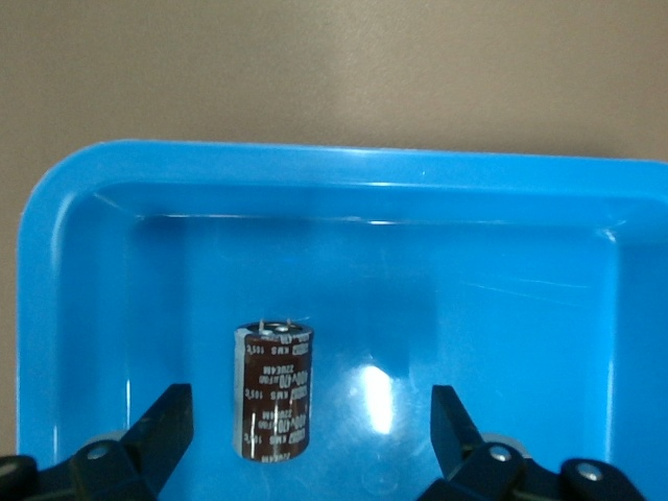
Query: L/R offset to the brown capacitor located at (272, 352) from the tips, in inches?
Result: Left by 0.5 inches
Query: Depth reading at the tray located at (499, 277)?
a) 2.0 inches
b) 7.0 inches
c) 3.7 inches
Result: b) 7.0 inches
Query: For the next grasp on the tray, shift left or shift right?
a) left
b) right
Result: b) right
